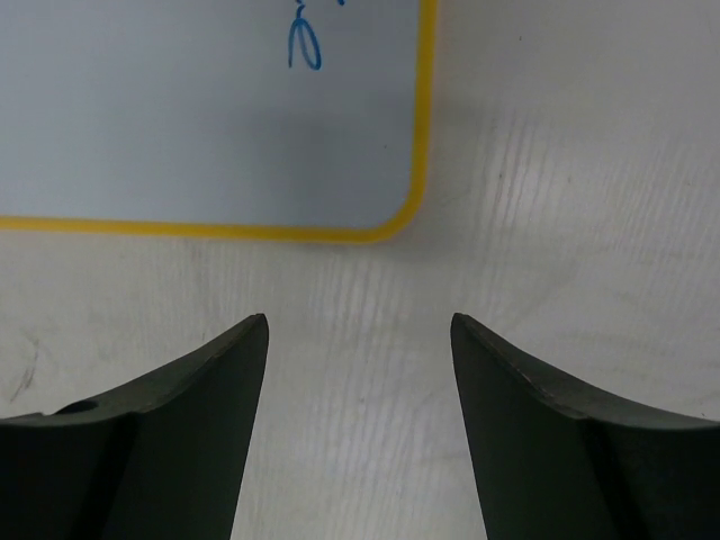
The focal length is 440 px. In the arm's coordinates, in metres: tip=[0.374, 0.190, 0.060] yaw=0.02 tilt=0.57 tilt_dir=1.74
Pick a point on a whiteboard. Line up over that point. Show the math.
Whiteboard: at (249, 118)
Where the gripper would land: (368, 283)
Gap right in the image ≈ -0.047 m
Gap up in the image ≈ 0.068 m
Image right, in the arm's axes = (cos(yaw), sin(yaw)) = (cos(0.02), sin(0.02)) = (1.000, 0.020)
Image up, in the arm's axes = (-sin(yaw), cos(yaw)) = (-0.020, 1.000)
Move = gap right × image right + gap up × image up = -0.047 × (1.000, 0.020) + 0.068 × (-0.020, 1.000) = (-0.048, 0.067) m
New position = tip + move = (0.374, 0.190) + (-0.048, 0.067) = (0.326, 0.257) m
Distance to move = √((-0.048)² + 0.067²) = 0.082 m
Lined up before moving (within 0.02 m)? 0.082 ≥ 0.02, so no
